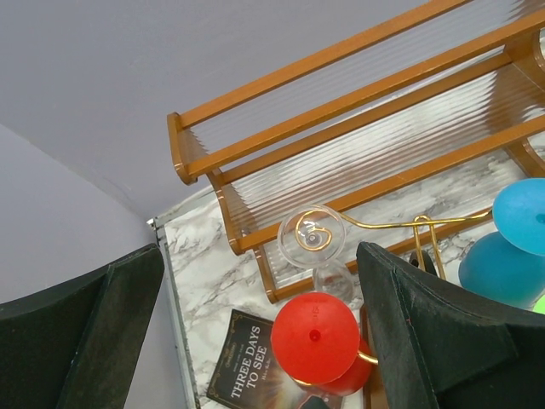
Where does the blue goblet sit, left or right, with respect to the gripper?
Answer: right
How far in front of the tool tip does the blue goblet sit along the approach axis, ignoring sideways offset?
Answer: 8.7 centimeters
